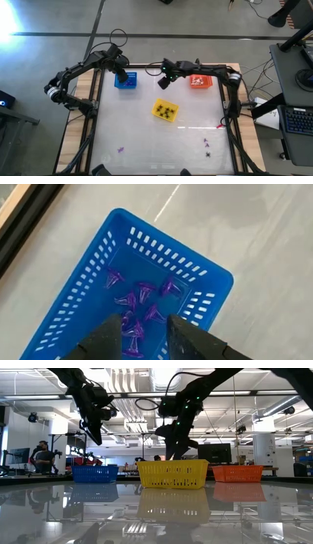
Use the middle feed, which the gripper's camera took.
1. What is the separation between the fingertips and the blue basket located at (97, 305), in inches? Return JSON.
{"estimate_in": 5.5}
